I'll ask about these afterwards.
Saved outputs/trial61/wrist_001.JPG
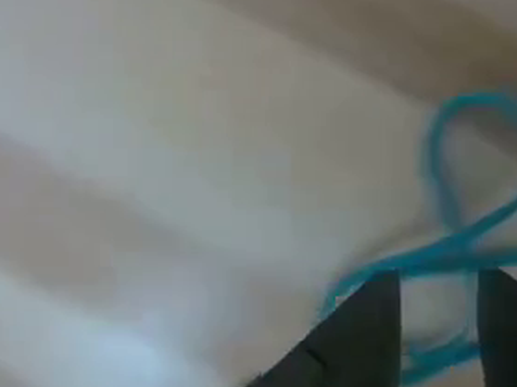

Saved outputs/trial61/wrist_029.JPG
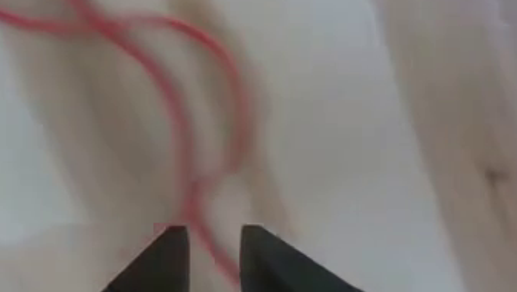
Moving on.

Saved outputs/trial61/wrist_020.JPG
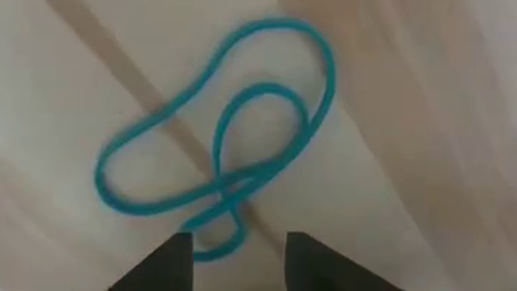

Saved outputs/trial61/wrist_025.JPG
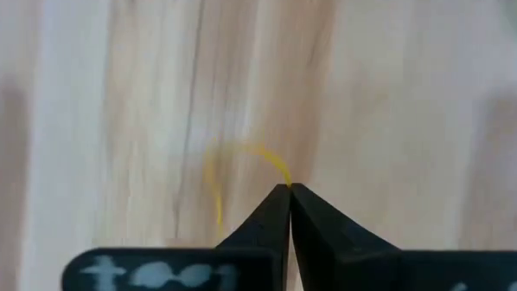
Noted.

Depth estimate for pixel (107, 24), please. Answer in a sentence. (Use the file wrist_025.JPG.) Pixel (107, 24) appears at a camera distance of 159 millimetres.
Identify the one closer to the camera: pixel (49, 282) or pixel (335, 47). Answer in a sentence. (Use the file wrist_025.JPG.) Measured from the camera, the closer of pixel (49, 282) and pixel (335, 47) is pixel (335, 47).
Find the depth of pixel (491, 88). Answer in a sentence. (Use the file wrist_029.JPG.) From the lens, pixel (491, 88) is about 123 millimetres away.
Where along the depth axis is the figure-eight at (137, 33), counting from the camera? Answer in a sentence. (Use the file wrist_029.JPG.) From the lens, the figure-eight at (137, 33) is about 120 millimetres away.
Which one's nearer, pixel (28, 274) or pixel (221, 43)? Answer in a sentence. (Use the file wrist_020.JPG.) Of pixel (28, 274) and pixel (221, 43), the lower depth value goes to pixel (221, 43).
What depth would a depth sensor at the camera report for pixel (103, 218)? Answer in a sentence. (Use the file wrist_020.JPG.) From the lens, pixel (103, 218) is about 144 millimetres away.
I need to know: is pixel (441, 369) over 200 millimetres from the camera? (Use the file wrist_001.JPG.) No
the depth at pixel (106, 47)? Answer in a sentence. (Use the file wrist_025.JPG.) The depth at pixel (106, 47) is 160 millimetres.
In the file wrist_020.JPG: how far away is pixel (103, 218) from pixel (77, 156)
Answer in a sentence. The Euclidean distance from pixel (77, 156) to pixel (103, 218) measures 24 millimetres.
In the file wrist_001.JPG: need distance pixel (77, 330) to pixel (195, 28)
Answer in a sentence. Pixel (195, 28) lies at a distance from pixel (77, 330) of about 89 millimetres.
